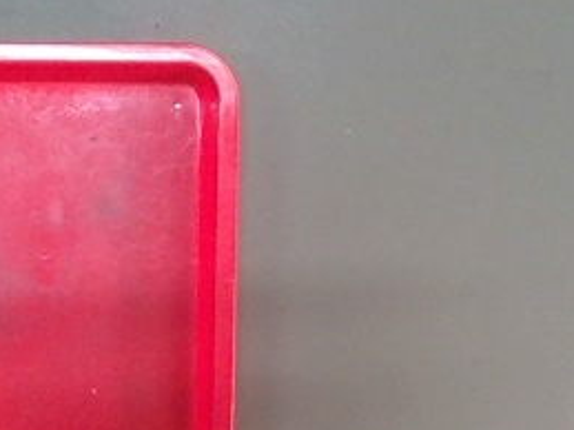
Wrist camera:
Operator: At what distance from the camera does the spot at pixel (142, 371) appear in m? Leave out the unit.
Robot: 0.604
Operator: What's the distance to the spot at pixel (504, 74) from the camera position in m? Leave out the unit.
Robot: 0.634
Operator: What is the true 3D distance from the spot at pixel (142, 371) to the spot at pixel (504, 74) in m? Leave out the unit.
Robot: 0.326
